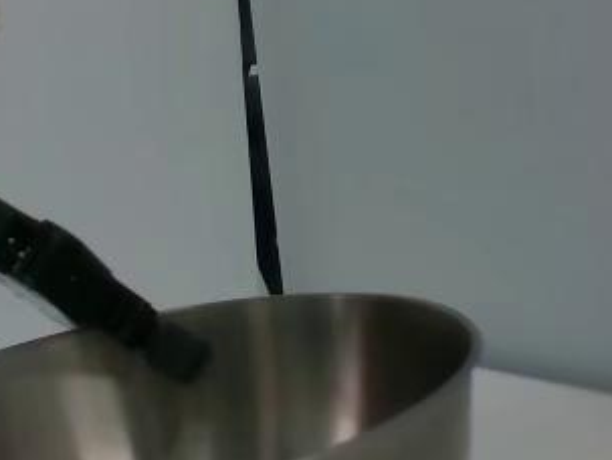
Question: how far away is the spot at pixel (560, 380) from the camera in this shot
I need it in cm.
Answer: 76.2 centimeters.

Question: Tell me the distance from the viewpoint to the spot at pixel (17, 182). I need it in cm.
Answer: 84.8 centimeters.

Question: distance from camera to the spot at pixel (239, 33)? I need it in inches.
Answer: 36.8 inches.

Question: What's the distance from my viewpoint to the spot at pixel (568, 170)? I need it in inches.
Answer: 28.7 inches.

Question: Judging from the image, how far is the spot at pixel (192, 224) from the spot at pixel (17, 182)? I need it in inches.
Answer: 5.7 inches.

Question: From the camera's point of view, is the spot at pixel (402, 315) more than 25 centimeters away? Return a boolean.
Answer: True

